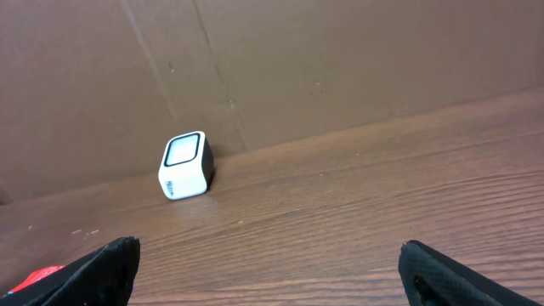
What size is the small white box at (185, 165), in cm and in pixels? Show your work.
Actual span ≈ 11.5 cm
Opposite edges: (158, 173), (213, 158)
Span in the image = √((213 - 158)² + (173 - 158)²) = 57 px
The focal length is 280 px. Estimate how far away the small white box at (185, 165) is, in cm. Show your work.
Distance = focal length · actual span / span in the image = 280 · 11.5 / 57 = 56.5 cm
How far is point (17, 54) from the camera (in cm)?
62.7
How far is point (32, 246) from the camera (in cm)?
54.5
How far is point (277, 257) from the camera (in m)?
0.343
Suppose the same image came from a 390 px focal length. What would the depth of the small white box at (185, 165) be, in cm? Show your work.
Distance = focal length · actual span / span in the image = 390 · 11.5 / 57 = 78.7 cm
